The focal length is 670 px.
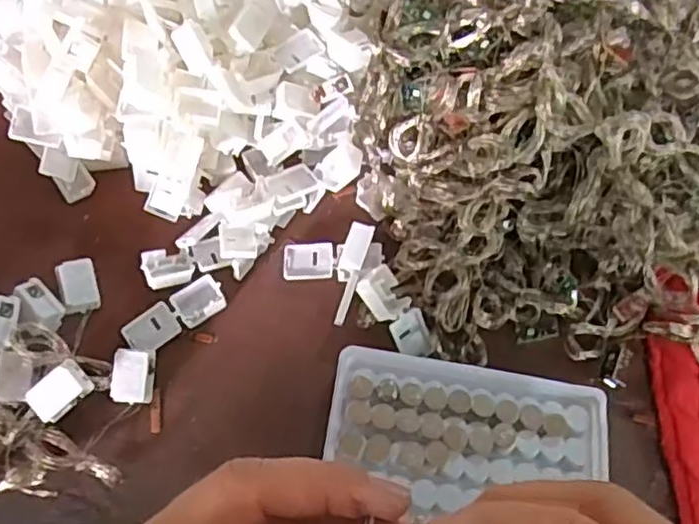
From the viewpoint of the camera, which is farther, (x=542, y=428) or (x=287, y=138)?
(x=287, y=138)

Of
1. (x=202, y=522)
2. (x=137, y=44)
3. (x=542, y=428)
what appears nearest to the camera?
(x=202, y=522)

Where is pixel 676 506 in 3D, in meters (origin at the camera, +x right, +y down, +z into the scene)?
(0.158, 0.118, 0.335)

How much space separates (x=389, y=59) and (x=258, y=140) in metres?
0.085

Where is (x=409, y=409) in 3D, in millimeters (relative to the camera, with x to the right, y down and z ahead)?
(29, 71, 326)

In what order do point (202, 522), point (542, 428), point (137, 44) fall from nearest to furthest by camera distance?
point (202, 522) → point (542, 428) → point (137, 44)

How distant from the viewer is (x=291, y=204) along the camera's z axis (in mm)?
372

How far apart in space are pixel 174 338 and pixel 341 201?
0.411 feet

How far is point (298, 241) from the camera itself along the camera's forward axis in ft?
1.253

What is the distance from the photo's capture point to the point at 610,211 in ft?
1.141

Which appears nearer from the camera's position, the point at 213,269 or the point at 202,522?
the point at 202,522

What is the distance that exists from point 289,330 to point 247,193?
0.081m

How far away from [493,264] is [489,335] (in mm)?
38

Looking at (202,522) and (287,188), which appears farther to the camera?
(287,188)

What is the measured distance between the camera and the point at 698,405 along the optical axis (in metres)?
0.353

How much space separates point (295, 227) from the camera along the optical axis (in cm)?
39.1

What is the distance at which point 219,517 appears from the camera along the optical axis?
0.195 m

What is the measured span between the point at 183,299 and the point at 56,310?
0.215 ft

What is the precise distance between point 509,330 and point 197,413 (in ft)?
0.556

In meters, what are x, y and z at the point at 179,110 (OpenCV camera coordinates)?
(-0.092, -0.082, 0.357)

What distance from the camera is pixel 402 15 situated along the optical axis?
0.352 metres

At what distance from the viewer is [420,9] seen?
350mm

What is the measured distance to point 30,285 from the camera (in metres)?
0.344
